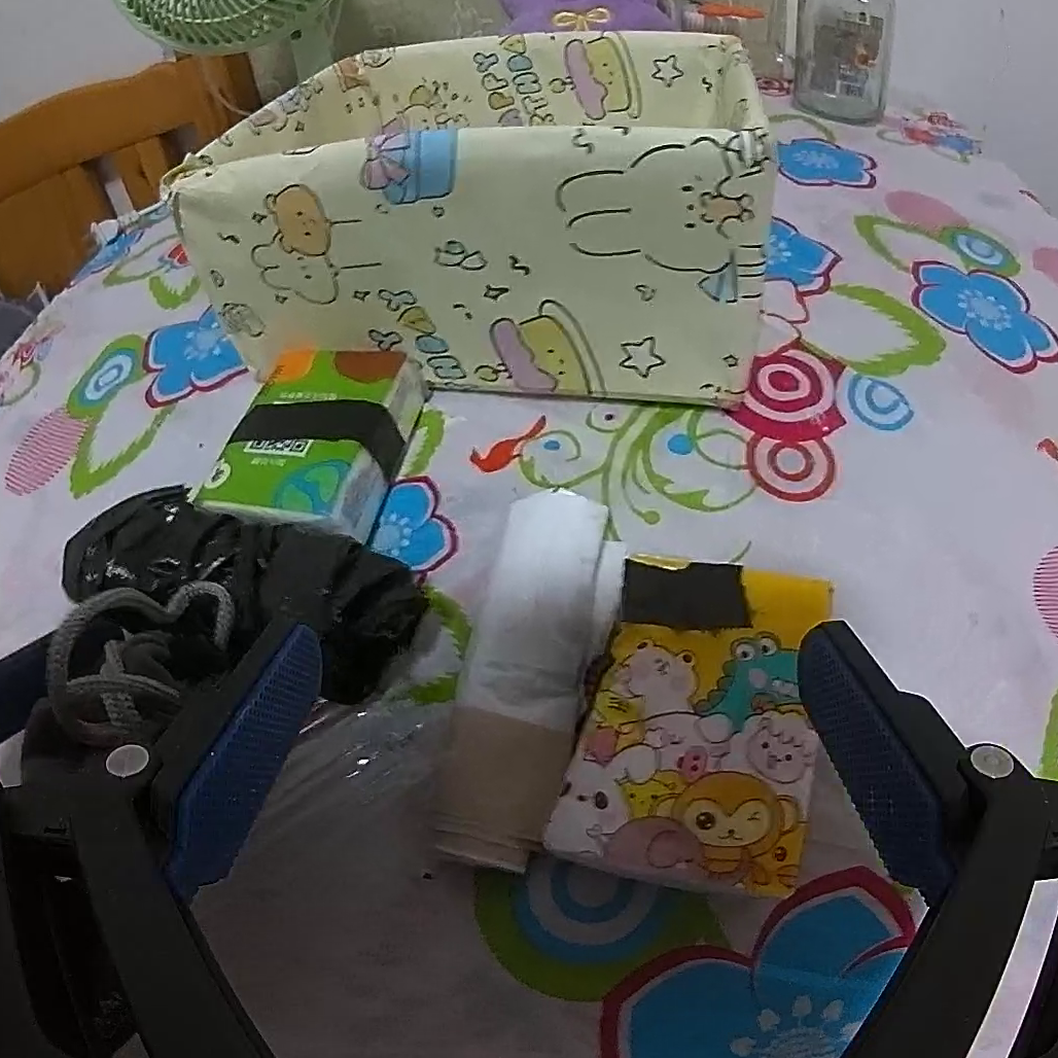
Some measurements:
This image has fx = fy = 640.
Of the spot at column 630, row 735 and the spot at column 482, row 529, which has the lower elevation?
spot at column 482, row 529
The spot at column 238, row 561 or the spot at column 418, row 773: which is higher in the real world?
spot at column 238, row 561
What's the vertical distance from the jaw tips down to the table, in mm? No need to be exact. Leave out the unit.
30
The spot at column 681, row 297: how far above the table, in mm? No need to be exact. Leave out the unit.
47
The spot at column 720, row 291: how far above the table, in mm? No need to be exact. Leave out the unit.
50
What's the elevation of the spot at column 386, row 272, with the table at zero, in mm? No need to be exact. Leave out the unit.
56
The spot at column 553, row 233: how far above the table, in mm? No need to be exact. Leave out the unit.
68
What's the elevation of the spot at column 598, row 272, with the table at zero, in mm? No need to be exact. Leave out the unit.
55
